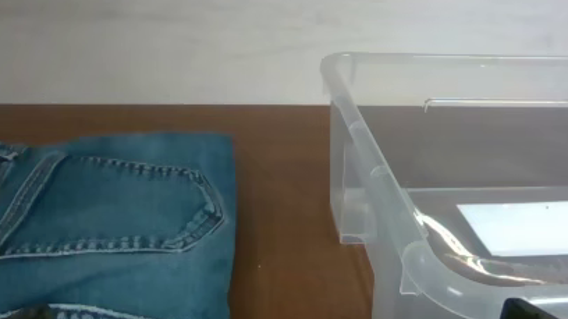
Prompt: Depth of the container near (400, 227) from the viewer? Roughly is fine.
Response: Close to 7 in.

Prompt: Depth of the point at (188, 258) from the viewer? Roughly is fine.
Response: Close to 11 in.

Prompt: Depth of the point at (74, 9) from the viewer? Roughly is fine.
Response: Close to 22 in.

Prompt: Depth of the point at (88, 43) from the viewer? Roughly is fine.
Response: Close to 23 in.

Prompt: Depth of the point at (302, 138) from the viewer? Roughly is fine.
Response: Close to 22 in.

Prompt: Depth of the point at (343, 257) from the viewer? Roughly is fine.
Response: Close to 14 in.

